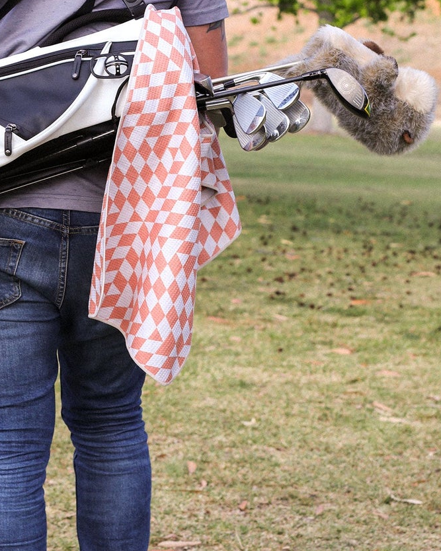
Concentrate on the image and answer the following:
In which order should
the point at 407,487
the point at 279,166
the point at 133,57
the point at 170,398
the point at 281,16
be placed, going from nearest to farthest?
the point at 133,57 < the point at 407,487 < the point at 170,398 < the point at 279,166 < the point at 281,16

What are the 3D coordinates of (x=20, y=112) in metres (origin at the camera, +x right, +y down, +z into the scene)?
(-0.40, -0.33, 2.46)

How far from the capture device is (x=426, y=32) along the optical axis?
56.8 metres

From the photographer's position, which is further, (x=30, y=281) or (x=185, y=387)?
(x=185, y=387)

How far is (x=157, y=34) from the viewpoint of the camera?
251 cm

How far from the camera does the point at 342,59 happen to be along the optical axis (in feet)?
9.21

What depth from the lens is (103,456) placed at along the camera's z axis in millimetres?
2882

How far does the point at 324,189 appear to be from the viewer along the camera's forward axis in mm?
18128

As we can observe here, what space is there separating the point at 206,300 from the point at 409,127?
5.68 m

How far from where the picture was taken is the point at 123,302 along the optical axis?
2600mm

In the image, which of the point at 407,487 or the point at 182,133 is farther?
the point at 407,487

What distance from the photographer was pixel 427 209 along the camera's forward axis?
15.8m

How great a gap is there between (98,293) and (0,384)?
0.99ft

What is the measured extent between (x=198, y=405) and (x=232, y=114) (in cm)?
317

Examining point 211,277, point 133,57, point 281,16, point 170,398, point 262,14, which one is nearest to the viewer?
point 133,57

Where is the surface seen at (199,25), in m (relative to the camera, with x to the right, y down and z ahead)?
(-0.05, -0.57, 2.79)

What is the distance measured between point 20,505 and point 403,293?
6748 mm

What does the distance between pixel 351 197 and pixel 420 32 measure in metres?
41.7

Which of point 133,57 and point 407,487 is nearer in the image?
point 133,57

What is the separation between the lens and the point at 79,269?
2.65m

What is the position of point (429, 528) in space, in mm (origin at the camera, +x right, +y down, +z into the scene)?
(706, 859, 4350)

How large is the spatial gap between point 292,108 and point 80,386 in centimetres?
79

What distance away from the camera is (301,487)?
15.4ft
